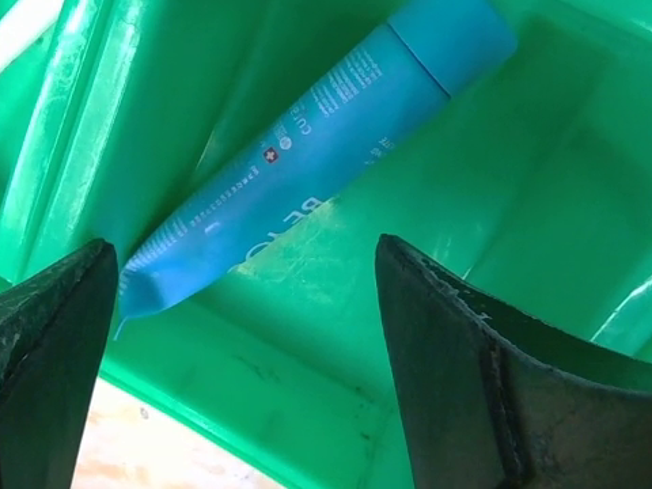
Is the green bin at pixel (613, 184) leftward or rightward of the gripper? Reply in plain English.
That's right.

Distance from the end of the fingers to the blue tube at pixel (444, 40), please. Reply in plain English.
About 7.2 centimetres.

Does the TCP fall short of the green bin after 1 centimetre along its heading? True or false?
true

